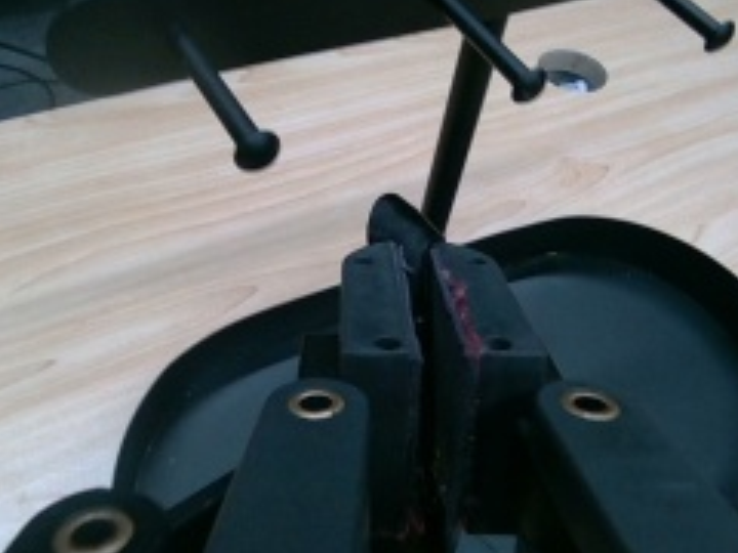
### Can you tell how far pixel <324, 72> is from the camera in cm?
about 43.7 cm

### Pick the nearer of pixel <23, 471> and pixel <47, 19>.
pixel <23, 471>

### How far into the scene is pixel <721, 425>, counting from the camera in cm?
about 30.7 cm

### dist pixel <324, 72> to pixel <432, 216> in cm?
about 21.9 cm

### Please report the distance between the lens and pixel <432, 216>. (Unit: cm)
about 25.7 cm

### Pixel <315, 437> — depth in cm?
about 6.7 cm

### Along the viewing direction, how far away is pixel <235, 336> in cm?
about 28.4 cm

